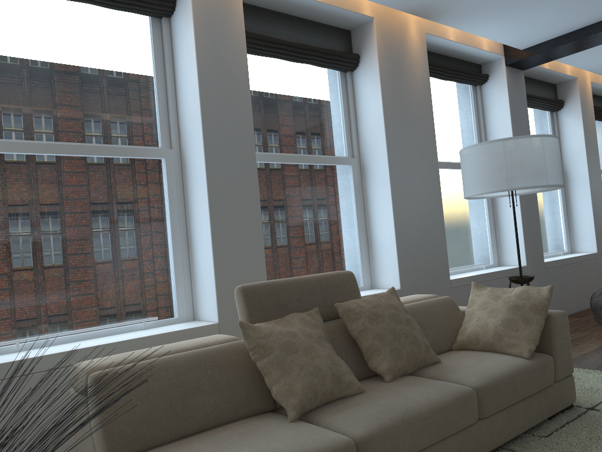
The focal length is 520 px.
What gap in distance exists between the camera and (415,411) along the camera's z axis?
7.25 feet

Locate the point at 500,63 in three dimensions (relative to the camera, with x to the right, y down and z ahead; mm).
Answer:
(2228, -1808, 5819)

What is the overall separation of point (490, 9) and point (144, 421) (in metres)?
4.26

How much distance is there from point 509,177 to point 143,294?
2.58m

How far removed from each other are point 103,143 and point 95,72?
1.50 ft

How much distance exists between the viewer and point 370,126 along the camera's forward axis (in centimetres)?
457

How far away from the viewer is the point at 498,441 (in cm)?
254

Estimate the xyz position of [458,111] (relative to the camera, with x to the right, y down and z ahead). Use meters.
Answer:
(1.74, -1.27, 5.78)

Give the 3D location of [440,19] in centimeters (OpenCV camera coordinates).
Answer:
(123, -183, 461)

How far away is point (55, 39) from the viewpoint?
3180 mm

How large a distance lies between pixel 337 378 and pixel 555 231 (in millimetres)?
5558

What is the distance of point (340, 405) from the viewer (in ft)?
7.55

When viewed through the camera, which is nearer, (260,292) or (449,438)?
(449,438)

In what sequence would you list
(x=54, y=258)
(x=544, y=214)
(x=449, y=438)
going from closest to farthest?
(x=449, y=438) < (x=54, y=258) < (x=544, y=214)

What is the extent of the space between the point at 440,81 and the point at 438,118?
1.37ft

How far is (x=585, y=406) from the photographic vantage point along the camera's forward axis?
3066mm

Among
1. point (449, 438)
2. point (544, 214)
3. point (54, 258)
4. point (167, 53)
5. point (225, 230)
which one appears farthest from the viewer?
point (544, 214)

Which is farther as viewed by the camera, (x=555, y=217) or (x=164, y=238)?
(x=555, y=217)

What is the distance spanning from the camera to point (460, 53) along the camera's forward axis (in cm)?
555

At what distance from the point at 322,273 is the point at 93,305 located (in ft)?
4.61

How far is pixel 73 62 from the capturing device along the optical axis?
3.23 meters

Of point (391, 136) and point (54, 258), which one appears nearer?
point (54, 258)

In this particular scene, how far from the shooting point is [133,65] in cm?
348
